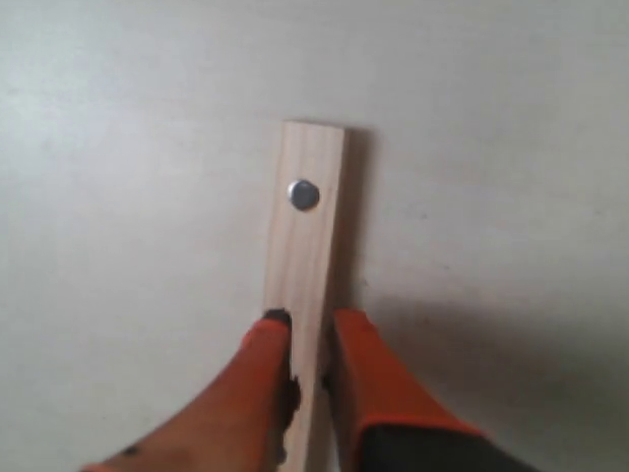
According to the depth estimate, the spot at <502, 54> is 0.108 m from the camera.
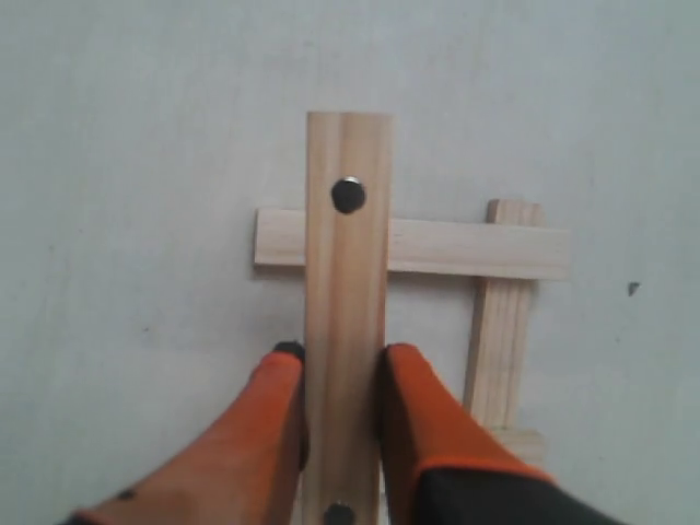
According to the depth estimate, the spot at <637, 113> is 0.211 m from the camera.
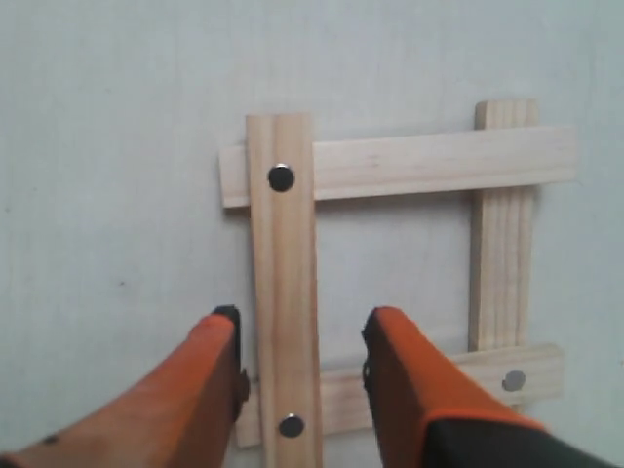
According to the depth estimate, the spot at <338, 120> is 0.149 m from the camera.
